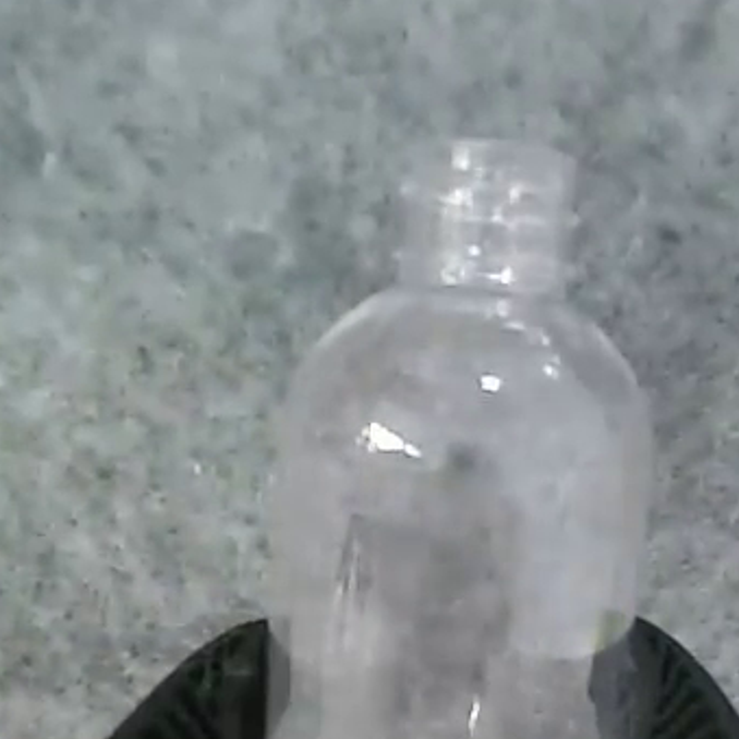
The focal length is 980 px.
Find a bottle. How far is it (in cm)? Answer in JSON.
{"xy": [467, 447], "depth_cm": 12.7}
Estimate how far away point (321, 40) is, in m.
0.120
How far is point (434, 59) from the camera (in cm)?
12.3
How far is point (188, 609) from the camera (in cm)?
13.8
